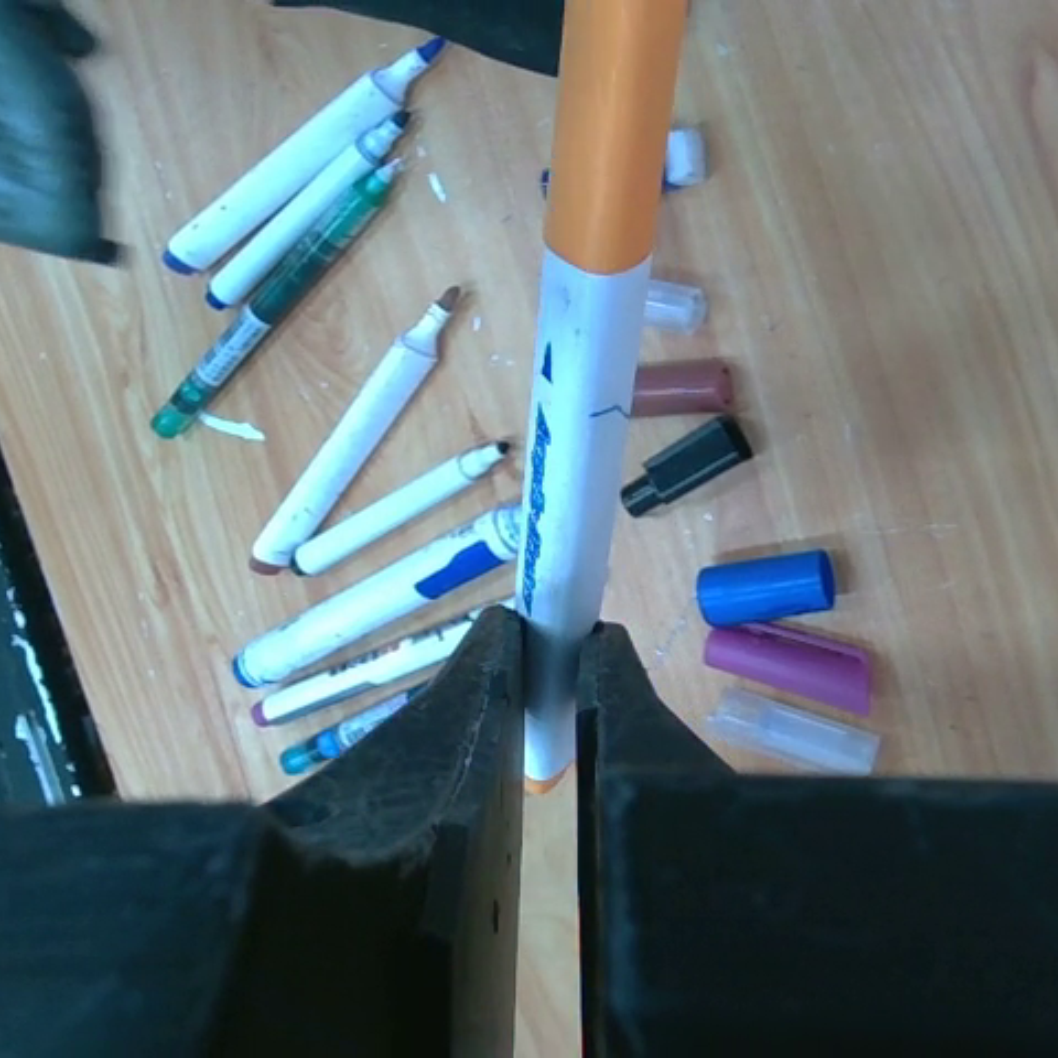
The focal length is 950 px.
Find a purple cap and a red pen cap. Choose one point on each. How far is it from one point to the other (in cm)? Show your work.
Purple cap: at (787, 660), depth ≈ 23.0 cm
Red pen cap: at (684, 386), depth ≈ 22.9 cm
Offset in the image plane ≈ 7.1 cm
Depth offset = 23.0 − 22.9 = 0.1 cm
Straight-line distance = √(offset in the image plane² + depth offset²) = √(7.1² + 0.1²) = 7.1 cm
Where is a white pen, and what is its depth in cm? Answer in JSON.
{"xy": [437, 486], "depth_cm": 26.6}
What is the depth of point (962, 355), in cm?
21.0
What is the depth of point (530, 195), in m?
0.246
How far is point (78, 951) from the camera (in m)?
0.031
